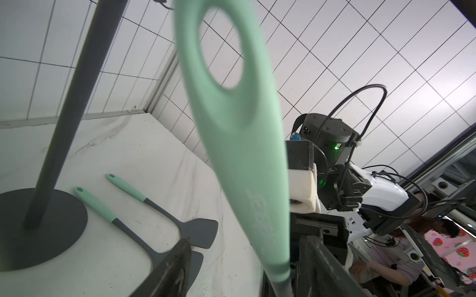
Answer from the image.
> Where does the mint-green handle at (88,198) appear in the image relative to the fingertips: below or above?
The mint-green handle at (88,198) appears above the fingertips in the image.
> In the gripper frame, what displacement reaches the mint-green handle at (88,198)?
It's 33.9 centimetres left, 16.2 centimetres down and 21.2 centimetres forward.
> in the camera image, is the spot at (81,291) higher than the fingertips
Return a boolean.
False.
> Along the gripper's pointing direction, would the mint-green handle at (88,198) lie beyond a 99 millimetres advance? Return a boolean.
True
